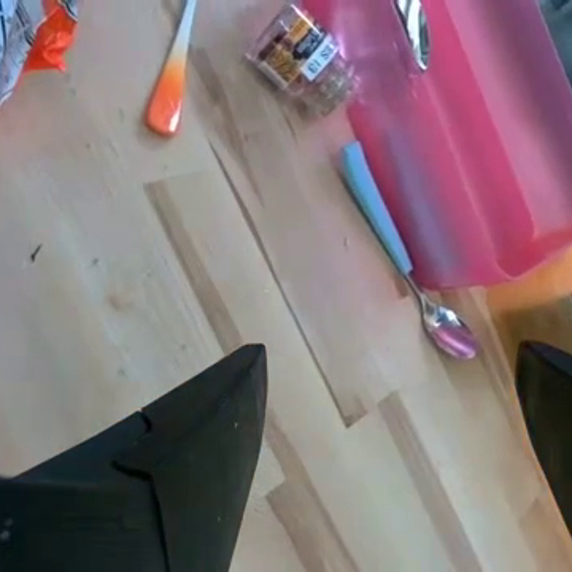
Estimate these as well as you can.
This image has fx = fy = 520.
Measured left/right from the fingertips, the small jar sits 0.043 meters left.
